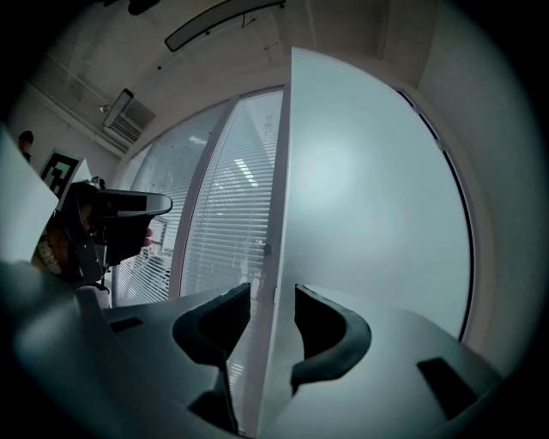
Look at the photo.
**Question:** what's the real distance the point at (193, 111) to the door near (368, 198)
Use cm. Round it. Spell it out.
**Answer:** One hundred sixty-four centimetres.

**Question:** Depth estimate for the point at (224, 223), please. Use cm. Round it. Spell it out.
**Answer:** Fifty-two centimetres.

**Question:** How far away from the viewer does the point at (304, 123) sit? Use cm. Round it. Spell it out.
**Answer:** Fifty-seven centimetres.

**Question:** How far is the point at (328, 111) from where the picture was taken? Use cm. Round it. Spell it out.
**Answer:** Fifty-six centimetres.

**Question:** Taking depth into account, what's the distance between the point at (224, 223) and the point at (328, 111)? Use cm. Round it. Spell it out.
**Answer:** Eighty centimetres.

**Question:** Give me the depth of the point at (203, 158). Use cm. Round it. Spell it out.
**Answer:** Sixty-six centimetres.

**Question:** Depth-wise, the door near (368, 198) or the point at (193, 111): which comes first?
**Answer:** The door near (368, 198).

